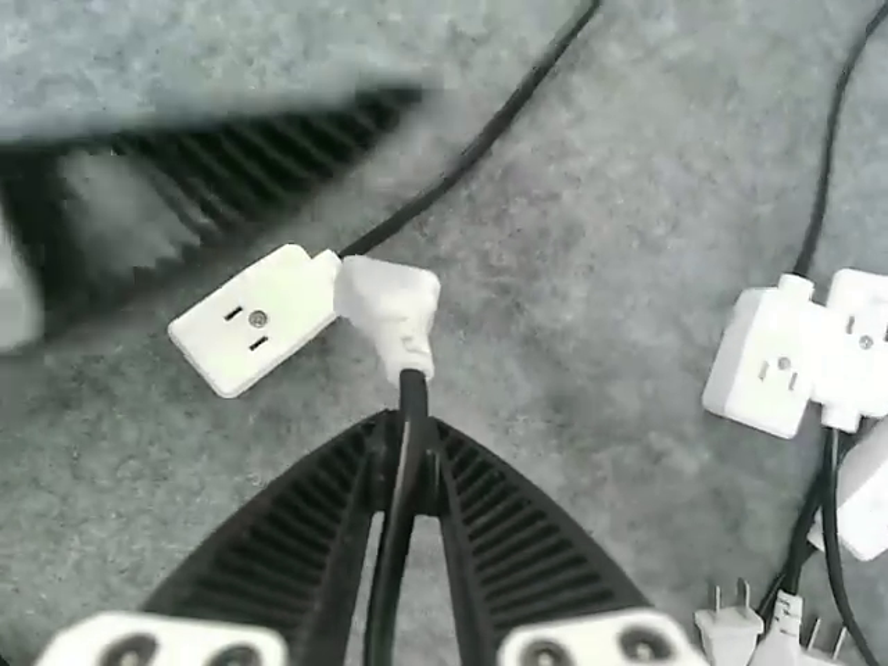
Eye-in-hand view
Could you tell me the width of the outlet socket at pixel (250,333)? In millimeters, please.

about 30mm

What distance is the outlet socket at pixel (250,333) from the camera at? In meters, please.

about 0.195m

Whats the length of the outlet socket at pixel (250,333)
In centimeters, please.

about 5.6cm

